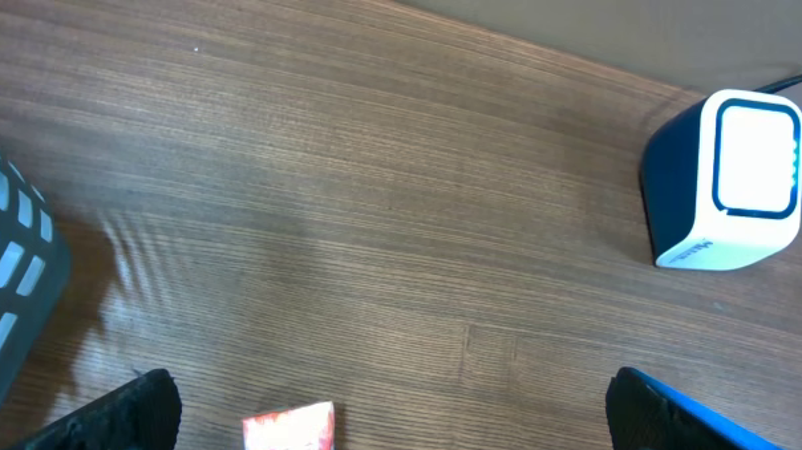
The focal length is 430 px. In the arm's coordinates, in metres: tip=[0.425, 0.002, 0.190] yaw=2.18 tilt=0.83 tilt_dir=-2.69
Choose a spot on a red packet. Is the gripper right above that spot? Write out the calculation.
Red packet: at (286, 436)
Where the gripper would land: (342, 397)
Gap right in the image ≈ -0.033 m
Gap up in the image ≈ -0.021 m
Image right, in the arm's axes = (cos(yaw), sin(yaw)) = (cos(2.18), sin(2.18)) = (-0.572, 0.820)
Image up, in the arm's axes = (-sin(yaw), cos(yaw)) = (-0.820, -0.572)
Move = gap right · image right + gap up · image up = -0.033 · (-0.572, 0.820) + (-0.021) · (-0.820, -0.572) = (0.036, -0.015) m
Goal = tip + move = (0.425, 0.002) + (0.036, -0.015) = (0.461, -0.013) m
Length of the move = √(0.036² + (-0.015)²) = 0.039 m
Lined up (within 0.02 m)? 0.039 ≥ 0.02, so no
